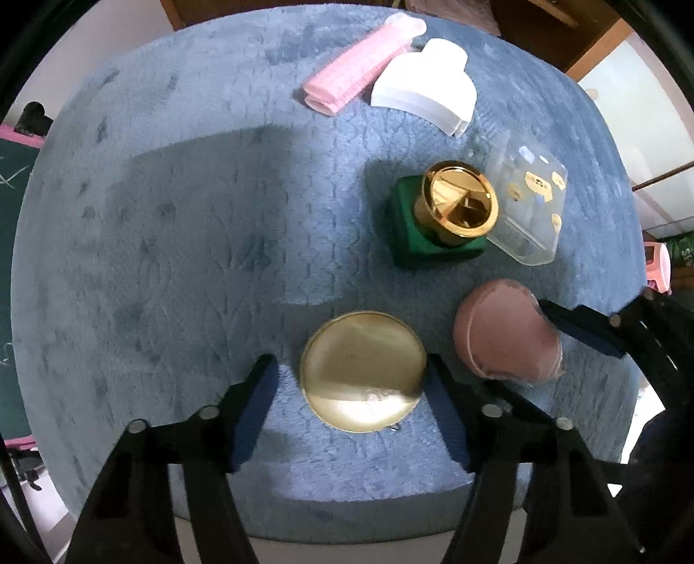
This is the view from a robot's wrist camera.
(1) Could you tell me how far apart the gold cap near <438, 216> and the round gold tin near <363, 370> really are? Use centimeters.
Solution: 5.8
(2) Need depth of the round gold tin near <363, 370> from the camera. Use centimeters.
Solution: 9.3
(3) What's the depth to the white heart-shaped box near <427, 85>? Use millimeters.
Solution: 92
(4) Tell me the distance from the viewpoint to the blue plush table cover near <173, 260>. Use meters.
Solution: 0.100
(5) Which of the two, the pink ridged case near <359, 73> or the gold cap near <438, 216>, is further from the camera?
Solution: pink ridged case
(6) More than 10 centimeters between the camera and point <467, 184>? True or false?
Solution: False.
